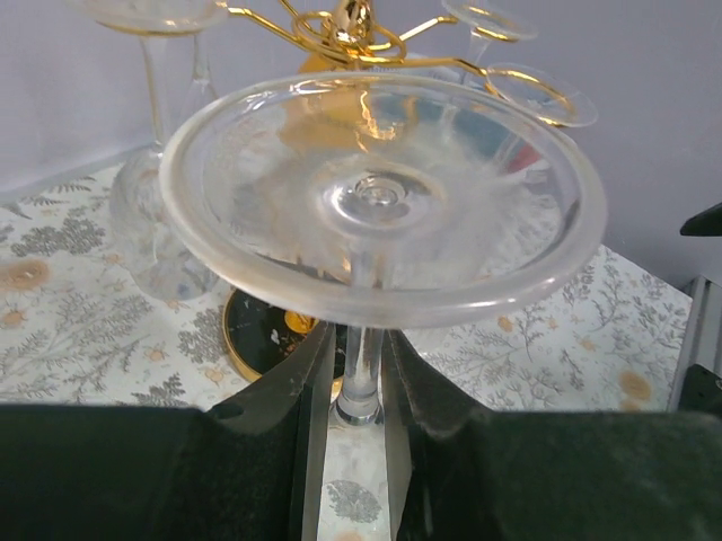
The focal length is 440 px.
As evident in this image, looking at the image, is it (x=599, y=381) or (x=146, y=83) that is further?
(x=146, y=83)

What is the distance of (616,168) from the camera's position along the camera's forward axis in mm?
682

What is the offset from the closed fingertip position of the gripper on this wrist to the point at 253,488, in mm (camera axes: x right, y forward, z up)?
(-8, -101, -5)

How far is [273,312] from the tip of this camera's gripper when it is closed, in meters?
0.305

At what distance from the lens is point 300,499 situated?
0.064 meters

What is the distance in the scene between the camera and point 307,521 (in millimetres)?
74

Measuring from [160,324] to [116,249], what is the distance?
115 millimetres

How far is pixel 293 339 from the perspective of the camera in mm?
426

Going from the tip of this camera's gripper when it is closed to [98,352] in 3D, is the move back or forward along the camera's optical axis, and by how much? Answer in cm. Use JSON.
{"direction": "forward", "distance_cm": 24.7}

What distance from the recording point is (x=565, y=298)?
0.584 metres

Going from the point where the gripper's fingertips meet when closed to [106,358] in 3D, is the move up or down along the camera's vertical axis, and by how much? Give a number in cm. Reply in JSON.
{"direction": "down", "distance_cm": 5.6}

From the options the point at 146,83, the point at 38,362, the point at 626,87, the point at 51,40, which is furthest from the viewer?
the point at 626,87

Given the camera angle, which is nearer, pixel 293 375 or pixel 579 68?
pixel 293 375

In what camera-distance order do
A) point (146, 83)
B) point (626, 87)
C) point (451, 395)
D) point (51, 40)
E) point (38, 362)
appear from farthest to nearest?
point (626, 87) → point (146, 83) → point (51, 40) → point (38, 362) → point (451, 395)

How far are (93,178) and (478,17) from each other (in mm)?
485

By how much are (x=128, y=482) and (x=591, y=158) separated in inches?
31.16

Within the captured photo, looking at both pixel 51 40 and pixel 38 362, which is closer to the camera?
pixel 38 362

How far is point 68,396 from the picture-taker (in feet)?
1.197

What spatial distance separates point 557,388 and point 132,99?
0.638 meters

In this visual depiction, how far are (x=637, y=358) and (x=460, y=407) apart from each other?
566 mm

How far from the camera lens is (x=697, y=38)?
1.817 feet

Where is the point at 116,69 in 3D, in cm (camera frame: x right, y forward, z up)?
(-30.4, 53.4, 25.5)

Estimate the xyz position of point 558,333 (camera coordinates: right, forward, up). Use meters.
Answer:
(0.240, 0.537, -0.070)

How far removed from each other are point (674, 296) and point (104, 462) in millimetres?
772

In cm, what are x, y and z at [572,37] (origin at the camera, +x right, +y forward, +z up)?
(30.5, 63.3, 34.9)

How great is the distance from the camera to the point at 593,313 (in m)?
0.576

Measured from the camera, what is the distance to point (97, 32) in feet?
1.610
